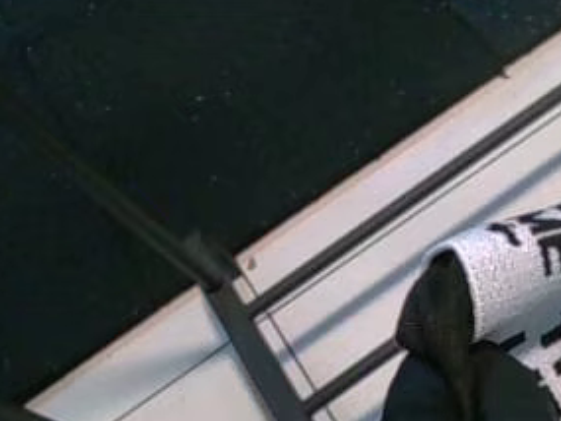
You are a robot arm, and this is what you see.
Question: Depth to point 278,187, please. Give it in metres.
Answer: Close to 0.866 m.

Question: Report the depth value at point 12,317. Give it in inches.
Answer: Estimated at 35.8 in.

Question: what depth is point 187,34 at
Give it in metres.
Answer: About 1.012 m.

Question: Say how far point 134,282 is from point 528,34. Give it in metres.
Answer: That's roughly 0.498 m.

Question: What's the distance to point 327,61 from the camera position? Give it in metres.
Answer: I'd say 0.922 m.

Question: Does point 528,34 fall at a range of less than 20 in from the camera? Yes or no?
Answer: No.

